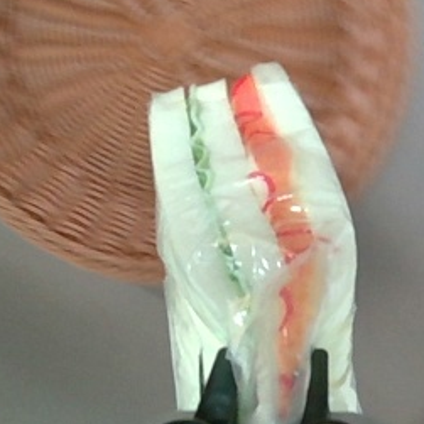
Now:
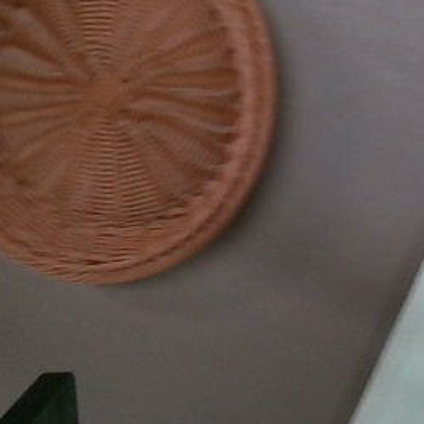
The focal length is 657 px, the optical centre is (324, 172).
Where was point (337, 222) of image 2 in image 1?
out of view
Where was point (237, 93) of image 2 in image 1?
[342, 61]
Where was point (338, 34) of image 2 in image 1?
out of view
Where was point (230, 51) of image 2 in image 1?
[341, 6]
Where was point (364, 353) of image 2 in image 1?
out of view
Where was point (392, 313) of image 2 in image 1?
out of view
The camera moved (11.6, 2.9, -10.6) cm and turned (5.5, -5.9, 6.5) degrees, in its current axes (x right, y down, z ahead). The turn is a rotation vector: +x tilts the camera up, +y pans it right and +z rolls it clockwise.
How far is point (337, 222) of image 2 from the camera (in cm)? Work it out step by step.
In image 1: out of view, so can't triangulate
Estimated depth ~ 52.5 cm
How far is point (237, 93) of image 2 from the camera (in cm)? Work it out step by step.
In image 1: (342, 61)
Lens distortion: small
Without the rotation = (342, 61) rotated by (-5.5, 5.9, -6.5) degrees = (400, 119)
Shift in x = 400 - 237 = 163 px
Pixels from centre = 400 - 324 = 76 px
Depth = (focal length * move right - pixels from centre * move ahead) / shift = (657 * 11.6 - 76 * (-10.6)) / 163 = (7621.2 - (-805.6)) / 163 = 8426.8 / 163 = 51.7 cm
